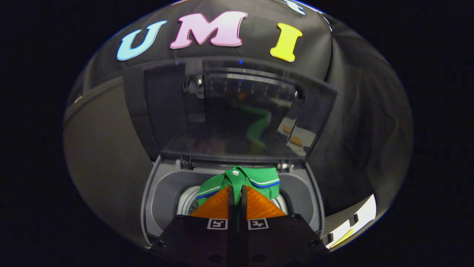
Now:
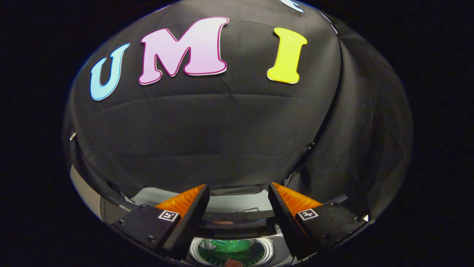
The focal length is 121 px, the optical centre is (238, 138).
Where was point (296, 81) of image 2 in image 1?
[292, 59]
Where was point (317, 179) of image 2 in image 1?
[313, 150]
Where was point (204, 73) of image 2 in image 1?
[225, 45]
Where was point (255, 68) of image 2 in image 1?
[262, 46]
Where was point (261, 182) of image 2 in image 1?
hidden
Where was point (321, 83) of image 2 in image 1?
[313, 65]
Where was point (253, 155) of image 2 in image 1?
hidden
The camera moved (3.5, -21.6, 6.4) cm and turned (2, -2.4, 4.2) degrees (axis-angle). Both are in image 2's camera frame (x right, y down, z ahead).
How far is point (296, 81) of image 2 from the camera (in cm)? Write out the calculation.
In image 1: (292, 59)
Lens distortion: too large to triangulate
Depth by eye ≈ 40.9 cm
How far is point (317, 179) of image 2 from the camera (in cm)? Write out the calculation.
In image 1: (313, 150)
Lens distortion: too large to triangulate
Depth by eye ≈ 61.4 cm
